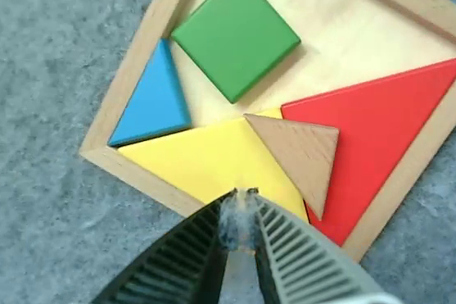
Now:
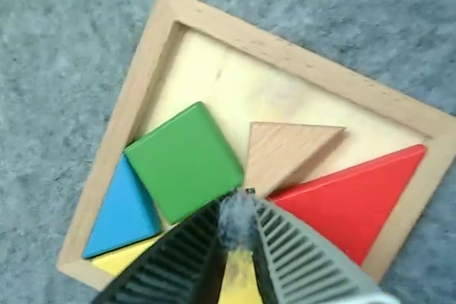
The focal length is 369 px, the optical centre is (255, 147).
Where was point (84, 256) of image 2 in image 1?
[110, 144]
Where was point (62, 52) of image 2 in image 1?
out of view
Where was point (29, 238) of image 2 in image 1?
[51, 125]
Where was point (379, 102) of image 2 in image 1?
[425, 8]
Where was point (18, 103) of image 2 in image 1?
out of view
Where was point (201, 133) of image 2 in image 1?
[241, 25]
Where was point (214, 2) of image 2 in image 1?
out of view
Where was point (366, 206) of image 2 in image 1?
[398, 114]
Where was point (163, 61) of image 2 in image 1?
out of view
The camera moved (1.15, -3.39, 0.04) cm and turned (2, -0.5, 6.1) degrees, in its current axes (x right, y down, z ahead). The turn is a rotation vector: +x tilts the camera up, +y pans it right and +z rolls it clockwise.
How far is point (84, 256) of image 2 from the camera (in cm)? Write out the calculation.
Same point in image 1: (110, 144)
Lens distortion: small
With the camera's turn undone = (110, 144) rotated by (-2, 0.5, -6.1) degrees = (115, 172)
Disparity in y = 172 - 256 = -84 px
Pixels from centre = 172 - 147 = 25 px
Depth = (focal length × move down - pixels from centre × move ahead) / disparity = (369 × (-3.39) - 25 × 0.04) / (-84) = (-1250.91 - 1) / (-84) = -1251.91 / (-84) = 14.9 cm
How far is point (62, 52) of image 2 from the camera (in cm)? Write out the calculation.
Same point in image 1: out of view, so can't triangulate
Depth by eye ≈ 14.9 cm
